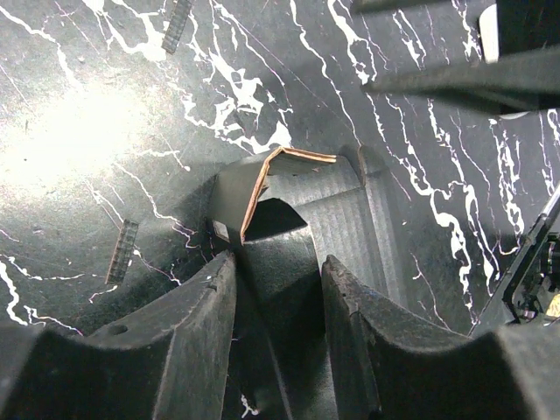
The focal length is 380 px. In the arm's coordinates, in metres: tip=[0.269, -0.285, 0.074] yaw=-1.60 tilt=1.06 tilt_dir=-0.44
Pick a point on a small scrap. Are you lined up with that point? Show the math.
Small scrap: pixel (127, 238)
Where the gripper would land, going straight down: (277, 258)
Offset right in the image ≈ -0.043 m
Offset up in the image ≈ 0.008 m
Image right, in the arm's axes = (cos(yaw), sin(yaw)) = (cos(-1.60), sin(-1.60)) = (-0.029, -1.000)
Image up, in the arm's axes = (-sin(yaw), cos(yaw)) = (1.000, -0.029)
Move = offset right · image right + offset up · image up = -0.043 · (-0.029, -1.000) + 0.008 · (1.000, -0.029) = (0.009, 0.043) m
Goal = tip + move = (0.269, -0.285) + (0.009, 0.043) = (0.278, -0.242) m
Length of the move = √(0.009² + 0.043²) = 0.044 m
Lined up (within 0.02 m)? 0.044 ≥ 0.02, so no
